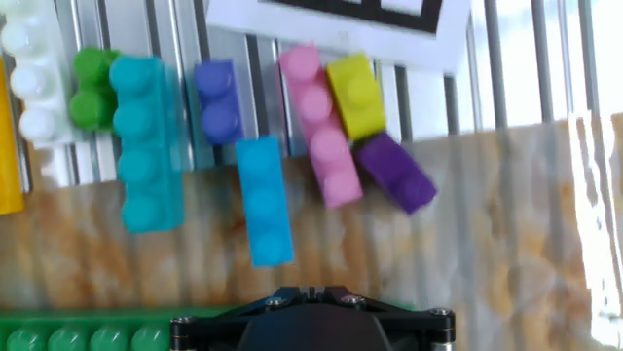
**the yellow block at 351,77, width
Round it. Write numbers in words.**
three centimetres

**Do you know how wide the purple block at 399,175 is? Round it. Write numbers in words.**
three centimetres

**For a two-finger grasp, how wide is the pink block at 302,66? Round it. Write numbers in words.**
three centimetres

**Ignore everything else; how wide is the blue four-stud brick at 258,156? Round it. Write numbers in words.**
three centimetres

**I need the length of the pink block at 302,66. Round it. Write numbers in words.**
twelve centimetres

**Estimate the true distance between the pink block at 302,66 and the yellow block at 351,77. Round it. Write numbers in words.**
four centimetres

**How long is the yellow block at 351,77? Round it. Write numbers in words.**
six centimetres

